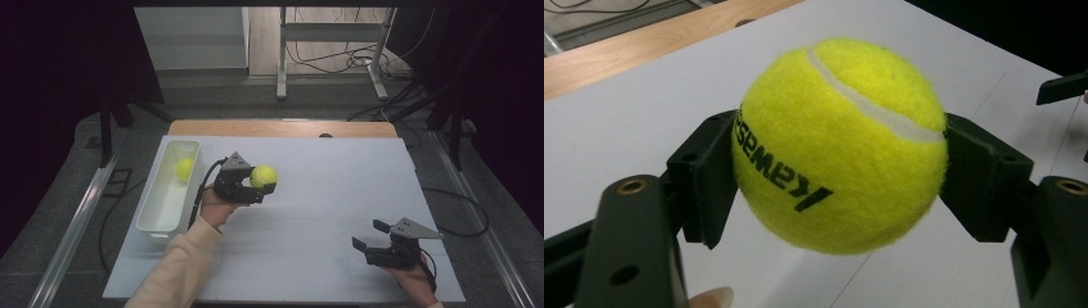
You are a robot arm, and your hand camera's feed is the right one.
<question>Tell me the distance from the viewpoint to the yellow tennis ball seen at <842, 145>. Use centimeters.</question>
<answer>7.0 centimeters</answer>
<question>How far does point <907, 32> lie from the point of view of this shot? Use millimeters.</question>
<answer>426 millimeters</answer>
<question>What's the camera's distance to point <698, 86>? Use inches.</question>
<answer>11.3 inches</answer>
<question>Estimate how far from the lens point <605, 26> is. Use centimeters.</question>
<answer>145.1 centimeters</answer>
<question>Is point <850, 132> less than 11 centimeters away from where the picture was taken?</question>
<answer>yes</answer>
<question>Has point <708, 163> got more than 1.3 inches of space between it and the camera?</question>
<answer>yes</answer>
